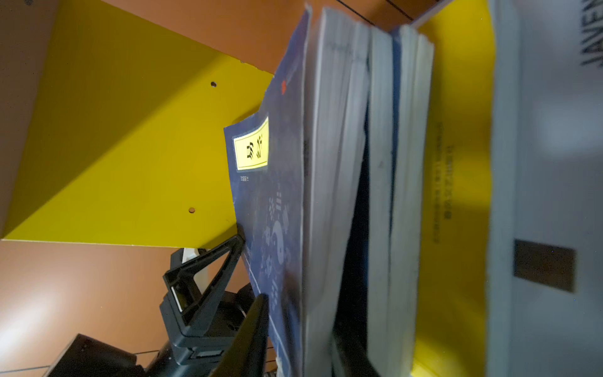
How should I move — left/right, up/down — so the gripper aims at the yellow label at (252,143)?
left 0.03 meters; up 0.04 meters

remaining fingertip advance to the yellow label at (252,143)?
0.08 meters

